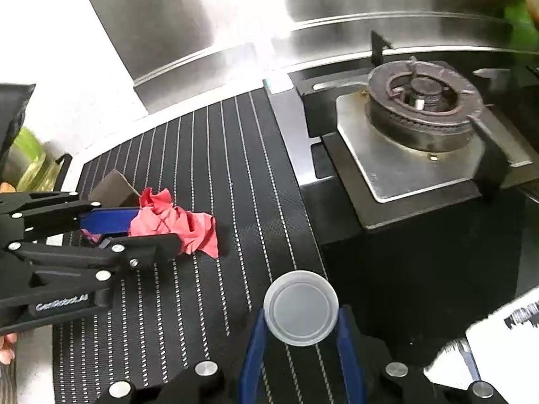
- Can the hand, opened 2 in, get around the stiff lid near (301, 313)? Yes or no?
- yes
- At what distance from the camera does the burner near (424, 103) appear? Measure in inches. Tell me briefly.
- Depth: 9.1 in.
- What's the distance to the stiff lid near (301, 313) from the camera position? Measure in inches. Tell me briefly.
- It's roughly 4.8 in from the lens.
